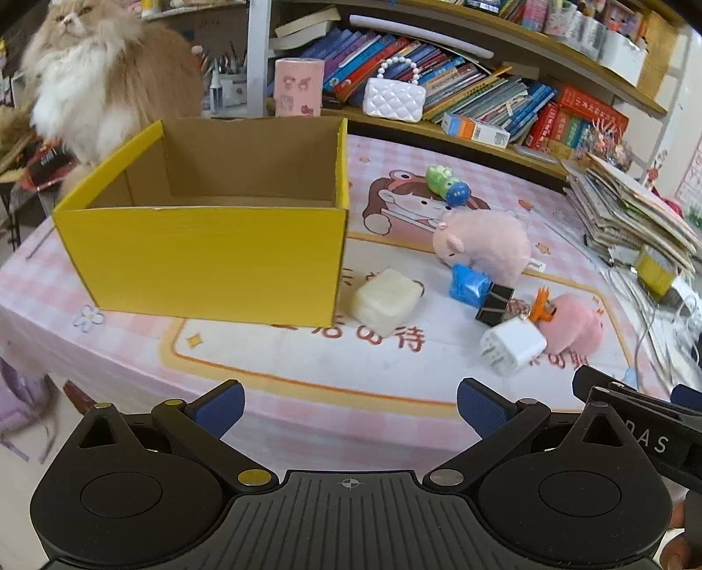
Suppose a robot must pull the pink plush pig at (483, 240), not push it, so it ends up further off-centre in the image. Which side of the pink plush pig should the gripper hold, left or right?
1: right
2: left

1

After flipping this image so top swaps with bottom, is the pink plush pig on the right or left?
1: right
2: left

1

